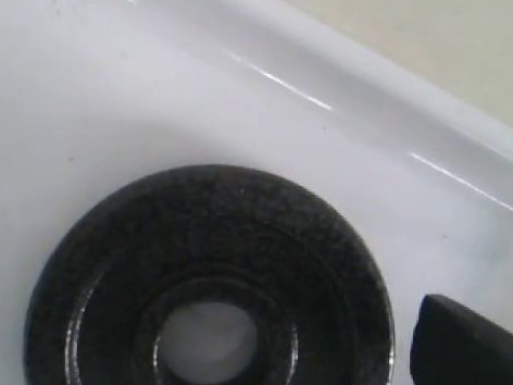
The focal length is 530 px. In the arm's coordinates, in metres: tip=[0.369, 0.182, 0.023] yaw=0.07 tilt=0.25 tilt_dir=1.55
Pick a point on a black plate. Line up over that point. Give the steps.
Black plate: at (210, 331)
Going straight down, the gripper lands at: (192, 309)
Gap right in the image ≈ 0.006 m
Gap up in the image ≈ -0.005 m
Image right, in the arm's axes = (cos(yaw), sin(yaw)) = (cos(0.07), sin(0.07)) = (0.998, 0.070)
Image up, in the arm's axes = (-sin(yaw), cos(yaw)) = (-0.070, 0.998)
Move = gap right × image right + gap up × image up = 0.006 × (0.998, 0.070) + (-0.005) × (-0.070, 0.998) = (0.006, -0.005) m
Target = tip + move = (0.369, 0.182) + (0.006, -0.005) = (0.375, 0.177) m
Distance to move = √(0.006² + (-0.005)²) = 0.008 m
Already lined up (within 0.02 m)? 0.008 < 0.02, so yes
